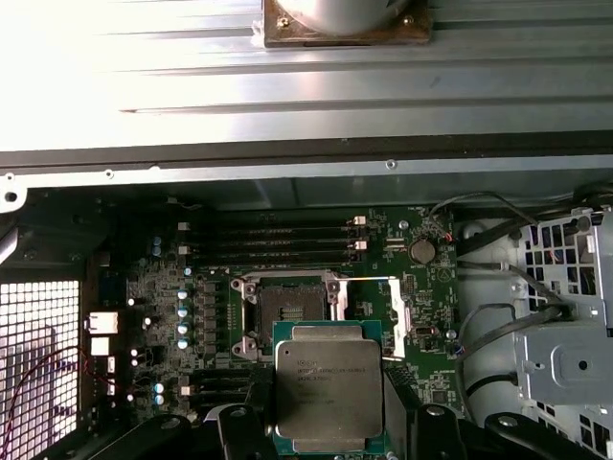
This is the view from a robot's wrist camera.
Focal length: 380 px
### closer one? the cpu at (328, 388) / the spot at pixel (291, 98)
The cpu at (328, 388).

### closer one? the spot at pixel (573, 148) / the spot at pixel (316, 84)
The spot at pixel (573, 148).

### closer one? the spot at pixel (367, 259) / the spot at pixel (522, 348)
The spot at pixel (522, 348).

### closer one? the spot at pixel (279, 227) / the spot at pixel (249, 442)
The spot at pixel (249, 442).

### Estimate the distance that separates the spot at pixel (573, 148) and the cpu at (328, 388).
16.0 centimetres.

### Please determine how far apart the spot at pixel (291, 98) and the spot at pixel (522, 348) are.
27.4 centimetres.

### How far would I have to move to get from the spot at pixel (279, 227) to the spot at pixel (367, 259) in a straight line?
8.1 centimetres.

